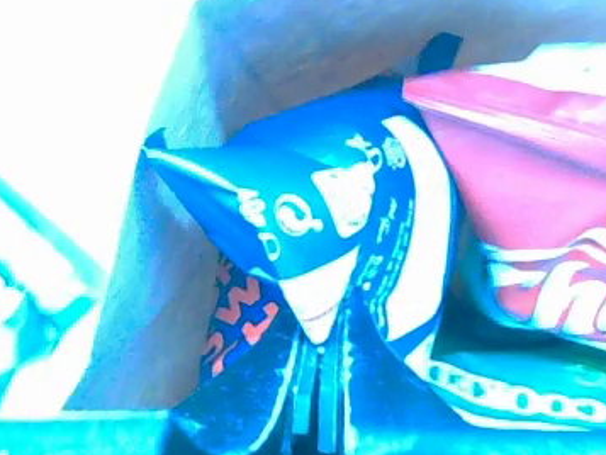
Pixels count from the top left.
Prompt: What depth would a depth sensor at the camera report for pixel (41, 204)? Reply in plain English.
Response: The camera is 47.6cm from pixel (41, 204).

Prompt: Give the depth of pixel (82, 306) relative to the camera. Reply in plain English.
Response: It's about 40.9cm away.

Prompt: Which sits closer to the camera, pixel (538, 304) or pixel (94, 165), in this frame? Reply in plain English.
Response: Pixel (538, 304), it seems.

Prompt: Which of these is closer to the viewer: pixel (459, 117) or pixel (60, 292)? Reply in plain English.
Response: Closer: pixel (459, 117)

Prompt: How far back from the lens is pixel (43, 291)? Reply in plain English.
Response: Pixel (43, 291) sits about 40.7cm away.

Prompt: How much distance lies between pixel (41, 204) and pixel (60, 292), point to point? Reply in plain English.
Response: Roughly 9.3cm in a straight line.

